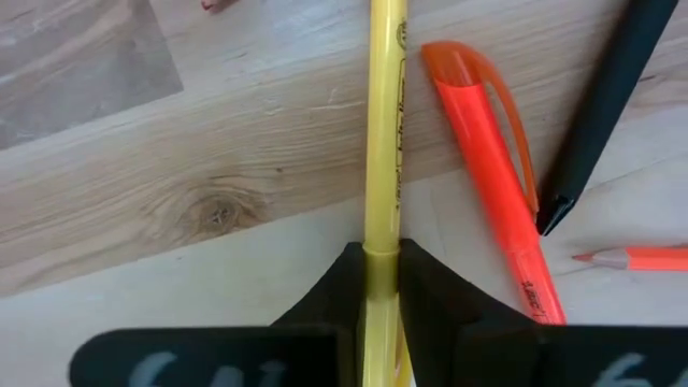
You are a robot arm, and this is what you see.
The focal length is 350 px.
What's the spatial distance between pixel (392, 125) and the orange pen located at (489, 161)?
Answer: Around 2.8 centimetres
How far is pixel (210, 70) from me, looking through this camera?
Answer: Around 9.2 centimetres
What's the length of the vector from pixel (254, 166) to pixel (292, 211)?
Answer: Around 1.7 centimetres
Distance of pixel (128, 273) relative to pixel (627, 147)?
Answer: Around 15.3 centimetres
Find the real distance, not the image one, between pixel (210, 70) and pixel (589, 284).
Answer: Around 12.9 centimetres
